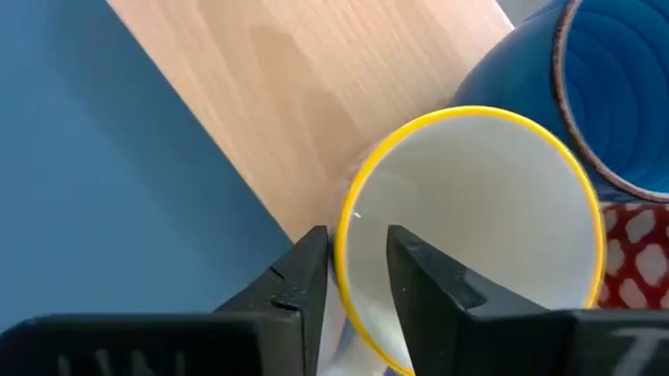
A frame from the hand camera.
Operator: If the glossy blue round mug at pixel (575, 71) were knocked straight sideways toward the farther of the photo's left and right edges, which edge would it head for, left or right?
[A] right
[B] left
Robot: [B]
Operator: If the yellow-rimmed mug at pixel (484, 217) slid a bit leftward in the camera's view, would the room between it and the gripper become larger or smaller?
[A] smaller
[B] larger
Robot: [A]
